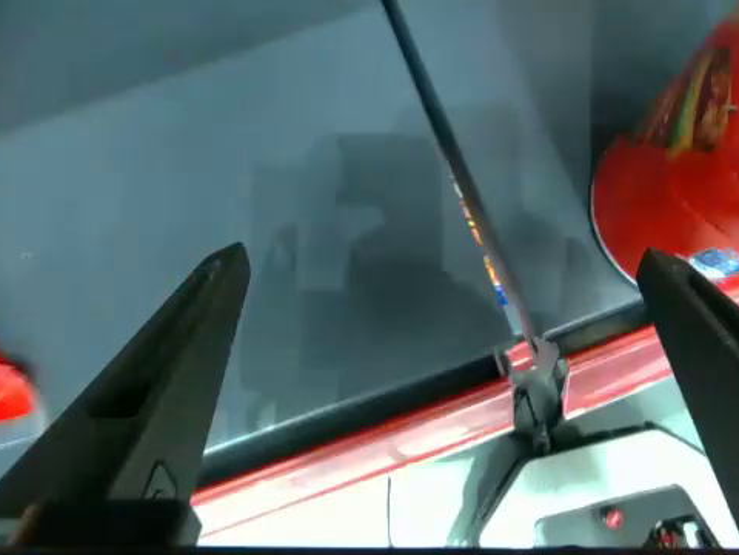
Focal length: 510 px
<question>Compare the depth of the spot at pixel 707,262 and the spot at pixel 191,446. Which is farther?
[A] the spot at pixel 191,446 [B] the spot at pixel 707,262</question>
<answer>[B]</answer>
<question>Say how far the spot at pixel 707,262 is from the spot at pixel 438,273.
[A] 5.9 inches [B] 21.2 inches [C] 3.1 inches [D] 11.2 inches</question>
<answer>[C]</answer>
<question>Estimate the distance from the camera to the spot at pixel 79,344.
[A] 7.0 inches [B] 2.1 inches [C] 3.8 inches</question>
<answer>[A]</answer>
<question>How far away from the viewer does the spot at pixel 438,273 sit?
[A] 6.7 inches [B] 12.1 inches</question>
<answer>[A]</answer>
